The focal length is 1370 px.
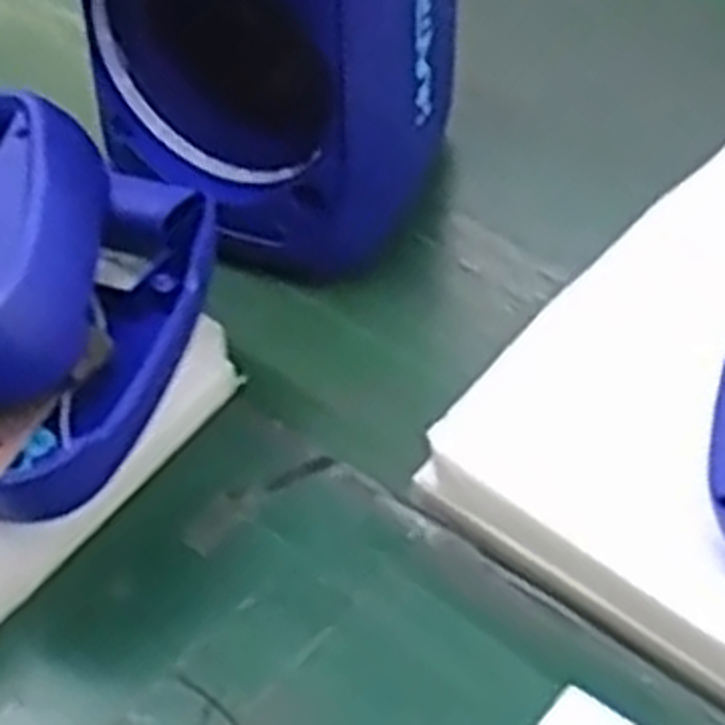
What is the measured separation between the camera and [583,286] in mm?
659

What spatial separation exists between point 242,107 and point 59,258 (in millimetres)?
170

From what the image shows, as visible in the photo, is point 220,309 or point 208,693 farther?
point 220,309

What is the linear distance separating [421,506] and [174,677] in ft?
0.442

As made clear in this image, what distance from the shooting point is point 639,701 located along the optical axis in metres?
0.538

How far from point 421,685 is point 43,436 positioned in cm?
18.3

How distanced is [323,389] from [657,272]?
6.84 inches

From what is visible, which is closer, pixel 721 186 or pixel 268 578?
pixel 268 578

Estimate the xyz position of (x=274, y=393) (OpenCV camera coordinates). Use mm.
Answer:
(-42, 15, 651)

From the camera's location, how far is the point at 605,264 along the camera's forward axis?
667mm

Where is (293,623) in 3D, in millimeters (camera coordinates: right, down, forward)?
(-29, 107, 566)

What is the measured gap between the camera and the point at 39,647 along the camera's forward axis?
56.7 centimetres

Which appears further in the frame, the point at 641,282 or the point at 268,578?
the point at 641,282

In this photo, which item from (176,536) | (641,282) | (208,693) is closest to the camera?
(208,693)

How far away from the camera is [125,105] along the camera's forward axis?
0.715m

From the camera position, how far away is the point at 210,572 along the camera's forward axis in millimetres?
588

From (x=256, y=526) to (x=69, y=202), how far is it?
0.163m

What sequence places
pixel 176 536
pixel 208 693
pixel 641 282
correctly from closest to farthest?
pixel 208 693, pixel 176 536, pixel 641 282

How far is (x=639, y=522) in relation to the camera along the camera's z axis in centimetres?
59.7

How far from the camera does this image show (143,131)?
0.720 m

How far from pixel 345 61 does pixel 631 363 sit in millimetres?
194

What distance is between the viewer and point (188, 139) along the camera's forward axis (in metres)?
0.720

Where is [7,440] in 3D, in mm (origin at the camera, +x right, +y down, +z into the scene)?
(-144, 31, 557)
